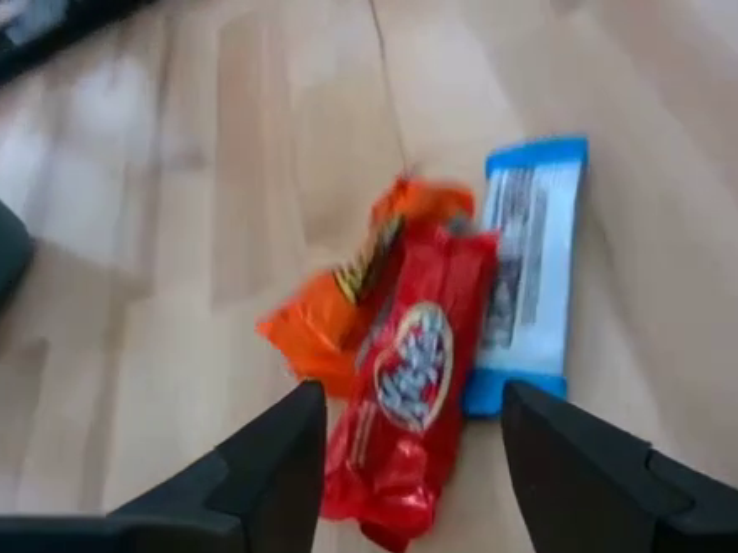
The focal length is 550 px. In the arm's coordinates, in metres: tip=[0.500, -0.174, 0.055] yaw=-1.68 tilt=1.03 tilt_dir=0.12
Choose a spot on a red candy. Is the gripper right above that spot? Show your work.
Red candy: at (392, 442)
Spot straight below the gripper: (466, 475)
Gap right in the image ≈ -0.016 m
Gap up in the image ≈ 0.006 m
Image right, in the arm's axes = (cos(yaw), sin(yaw)) = (cos(-1.68), sin(-1.68)) = (-0.109, -0.994)
Image up, in the arm's axes = (-sin(yaw), cos(yaw)) = (0.994, -0.109)
Move = gap right · image right + gap up · image up = -0.016 · (-0.109, -0.994) + 0.006 · (0.994, -0.109) = (0.008, 0.015) m
Target = tip + move = (0.500, -0.174) + (0.008, 0.015) = (0.508, -0.159) m
Length of the move = √(0.008² + 0.015²) = 0.017 m
Lined up (within 0.02 m)? 0.017 < 0.02, so yes
